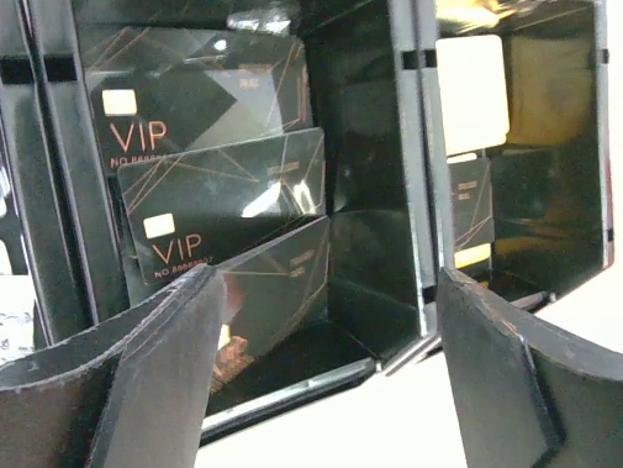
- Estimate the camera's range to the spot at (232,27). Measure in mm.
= 193
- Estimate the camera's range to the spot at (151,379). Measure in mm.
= 97
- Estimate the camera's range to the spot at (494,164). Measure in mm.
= 287
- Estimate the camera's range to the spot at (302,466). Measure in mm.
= 261
